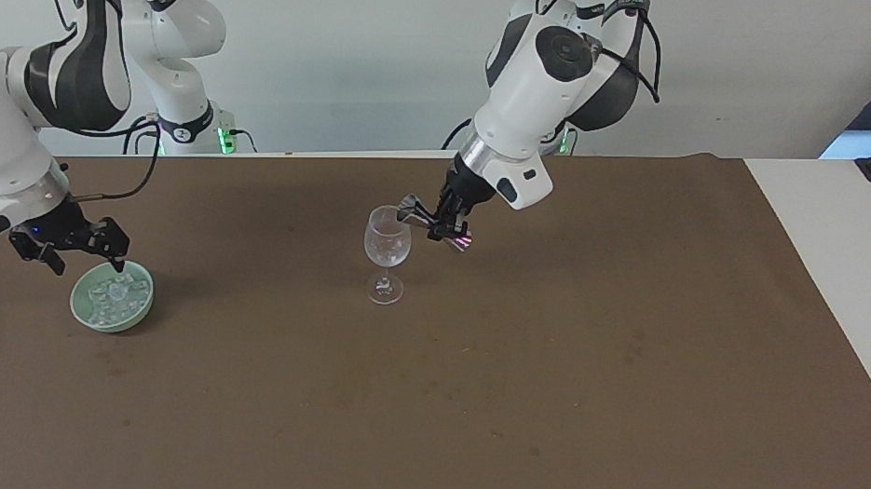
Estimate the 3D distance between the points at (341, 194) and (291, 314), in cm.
30.2
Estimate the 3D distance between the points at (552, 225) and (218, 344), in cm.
68.0
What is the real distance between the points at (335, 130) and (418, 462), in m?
1.368
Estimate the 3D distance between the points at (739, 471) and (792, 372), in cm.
22.9
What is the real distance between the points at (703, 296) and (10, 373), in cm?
121.6
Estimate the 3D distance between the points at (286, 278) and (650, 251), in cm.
70.2
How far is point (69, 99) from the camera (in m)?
0.641
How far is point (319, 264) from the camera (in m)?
1.079
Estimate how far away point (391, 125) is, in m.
1.971
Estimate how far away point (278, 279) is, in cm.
105.7
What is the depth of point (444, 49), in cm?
174.5
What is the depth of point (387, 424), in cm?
90.0
